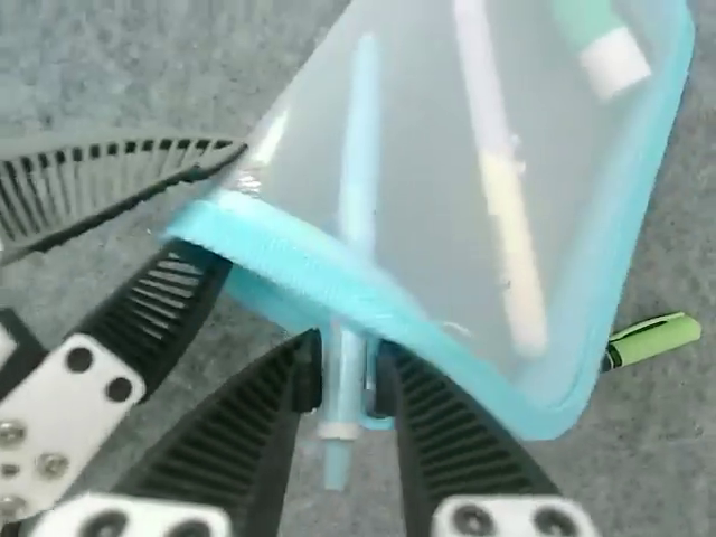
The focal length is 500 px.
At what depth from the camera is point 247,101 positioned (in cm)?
22.6

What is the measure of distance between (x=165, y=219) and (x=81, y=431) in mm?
135

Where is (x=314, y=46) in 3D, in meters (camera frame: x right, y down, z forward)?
(-0.024, -0.099, 0.225)

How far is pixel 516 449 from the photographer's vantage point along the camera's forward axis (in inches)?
3.61

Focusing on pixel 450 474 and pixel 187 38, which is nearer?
pixel 450 474

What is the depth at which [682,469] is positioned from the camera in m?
0.254

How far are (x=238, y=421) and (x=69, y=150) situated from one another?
0.080m

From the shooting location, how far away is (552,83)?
0.218 m

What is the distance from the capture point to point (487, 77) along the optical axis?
0.692 feet

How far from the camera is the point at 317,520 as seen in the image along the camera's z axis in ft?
0.801

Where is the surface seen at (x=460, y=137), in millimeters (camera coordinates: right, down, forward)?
(38, -54, 207)

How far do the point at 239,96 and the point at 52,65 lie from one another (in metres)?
0.082

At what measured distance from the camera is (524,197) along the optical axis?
0.212 metres

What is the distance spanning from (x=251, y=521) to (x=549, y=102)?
0.203 m

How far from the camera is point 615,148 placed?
0.731 feet

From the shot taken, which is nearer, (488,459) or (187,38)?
(488,459)
